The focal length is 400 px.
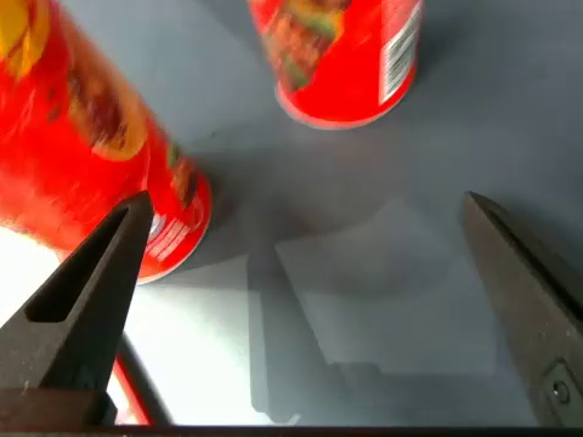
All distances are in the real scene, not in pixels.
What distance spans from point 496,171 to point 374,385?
0.344ft

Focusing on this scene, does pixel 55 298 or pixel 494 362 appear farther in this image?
pixel 494 362

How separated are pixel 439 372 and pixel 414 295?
0.029 m

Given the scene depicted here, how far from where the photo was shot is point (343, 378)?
0.155m

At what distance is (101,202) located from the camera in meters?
0.121

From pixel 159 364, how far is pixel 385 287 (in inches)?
3.97

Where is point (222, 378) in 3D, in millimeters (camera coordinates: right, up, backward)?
(-28, -65, -162)

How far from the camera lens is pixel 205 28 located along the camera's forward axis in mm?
242

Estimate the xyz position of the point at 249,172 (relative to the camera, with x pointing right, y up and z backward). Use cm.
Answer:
(-2.1, 2.3, -19.7)

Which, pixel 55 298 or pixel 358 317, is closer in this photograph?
pixel 55 298

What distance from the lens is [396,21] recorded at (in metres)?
0.146

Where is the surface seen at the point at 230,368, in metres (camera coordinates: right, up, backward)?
(-0.025, -0.062, -0.163)

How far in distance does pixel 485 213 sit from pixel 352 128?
0.319 feet

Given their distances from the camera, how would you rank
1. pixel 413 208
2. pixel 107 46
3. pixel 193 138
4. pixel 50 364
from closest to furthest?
pixel 50 364
pixel 413 208
pixel 193 138
pixel 107 46

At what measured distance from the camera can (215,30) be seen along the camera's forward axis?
23.9 cm

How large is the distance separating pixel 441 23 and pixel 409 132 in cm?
7.1

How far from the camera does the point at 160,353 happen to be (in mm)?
169

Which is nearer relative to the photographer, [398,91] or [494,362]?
[494,362]

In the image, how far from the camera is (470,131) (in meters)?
0.187

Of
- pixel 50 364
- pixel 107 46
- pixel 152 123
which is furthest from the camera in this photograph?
pixel 107 46

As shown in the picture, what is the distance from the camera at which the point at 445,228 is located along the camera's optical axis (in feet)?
0.563

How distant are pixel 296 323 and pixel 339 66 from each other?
0.348ft

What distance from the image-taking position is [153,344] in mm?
171
